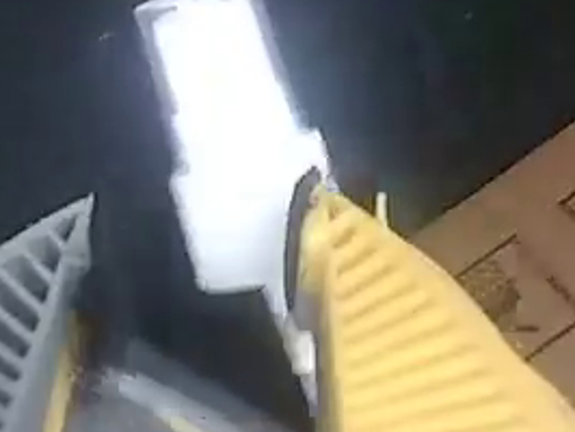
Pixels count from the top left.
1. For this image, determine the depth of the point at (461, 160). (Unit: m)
0.172 m
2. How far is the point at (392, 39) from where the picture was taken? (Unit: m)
0.158 m
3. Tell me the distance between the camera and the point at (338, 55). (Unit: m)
0.157 m
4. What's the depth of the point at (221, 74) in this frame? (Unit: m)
0.135 m
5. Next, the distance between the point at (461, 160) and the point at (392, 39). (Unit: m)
0.027 m
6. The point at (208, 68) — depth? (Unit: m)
0.135 m
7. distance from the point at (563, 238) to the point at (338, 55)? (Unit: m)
0.044 m
